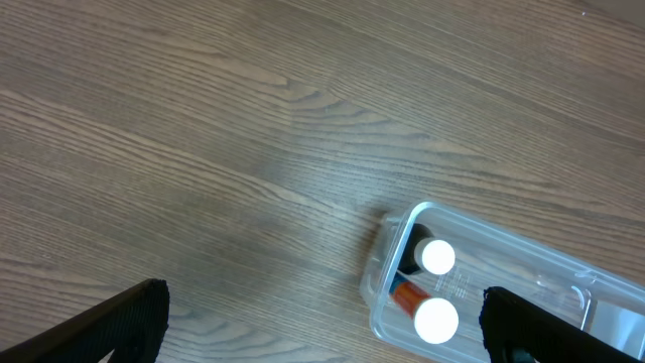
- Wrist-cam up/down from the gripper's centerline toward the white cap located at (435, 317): Down
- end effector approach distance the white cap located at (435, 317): 10.9 cm
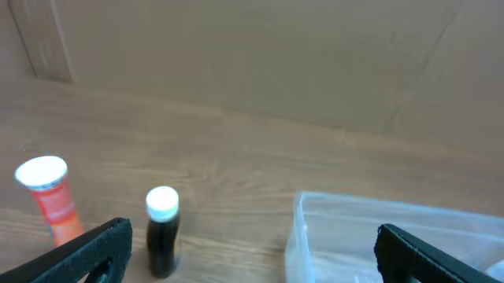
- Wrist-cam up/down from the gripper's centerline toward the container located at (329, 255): Down
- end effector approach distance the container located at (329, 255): 17.6 cm
